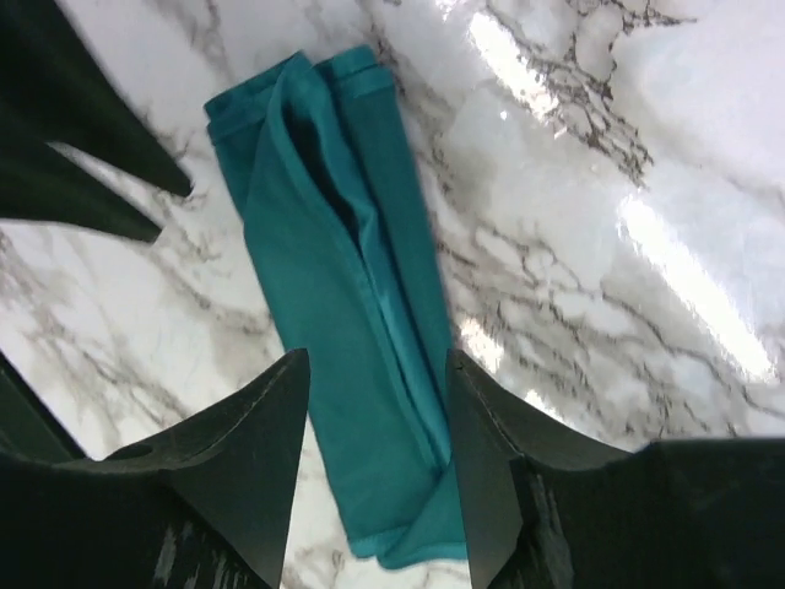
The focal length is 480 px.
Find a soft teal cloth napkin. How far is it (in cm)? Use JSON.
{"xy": [309, 138], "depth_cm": 19.6}
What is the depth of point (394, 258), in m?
0.216
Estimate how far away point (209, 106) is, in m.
0.209
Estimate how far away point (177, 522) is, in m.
0.059
